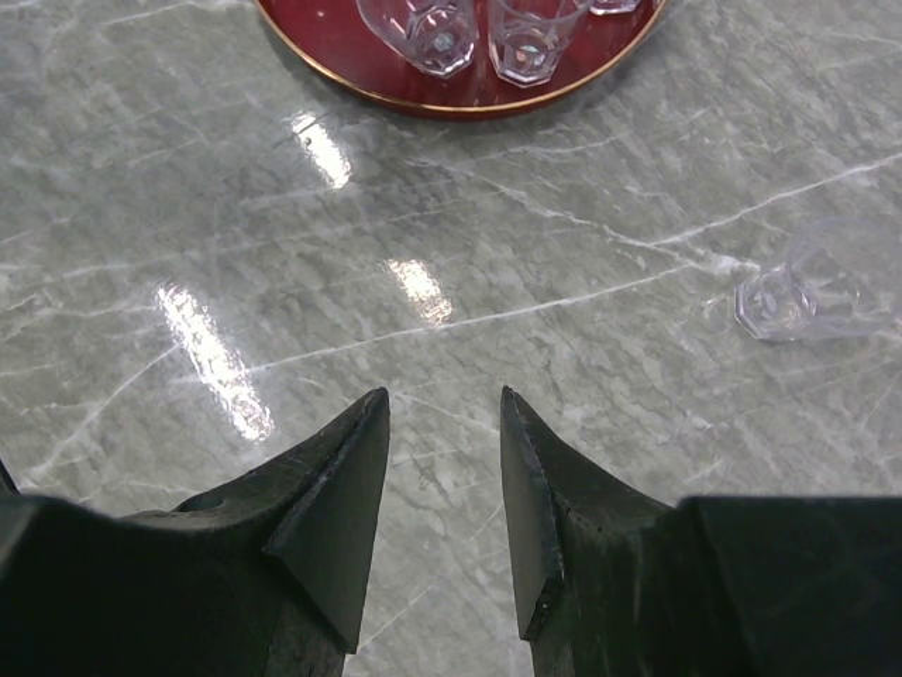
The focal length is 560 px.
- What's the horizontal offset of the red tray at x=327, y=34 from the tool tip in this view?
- left 8.8cm
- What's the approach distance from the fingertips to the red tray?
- about 31.2cm
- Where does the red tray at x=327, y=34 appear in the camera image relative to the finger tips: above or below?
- above
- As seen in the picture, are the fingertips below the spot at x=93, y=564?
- no
